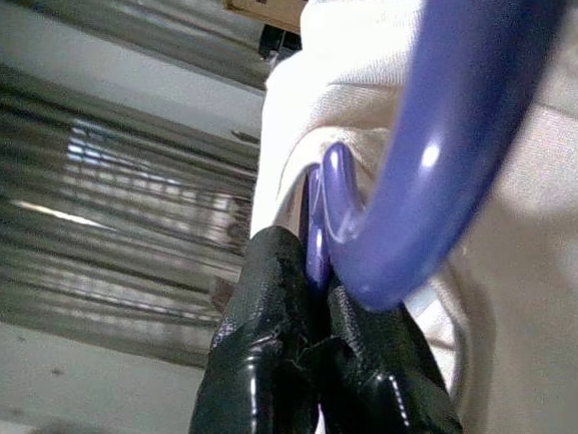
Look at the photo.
Query: Does the spot at pixel 308,279 fall at a range of less than 50 mm from the camera? Format: JSON
Result: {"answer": false}
Query: So how far away from us is the spot at pixel 317,412 in this picture, in mm? Format: JSON
Result: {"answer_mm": 62}
Query: Depth of the spot at pixel 314,259 from the viewer, in mm? Format: JSON
Result: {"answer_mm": 74}
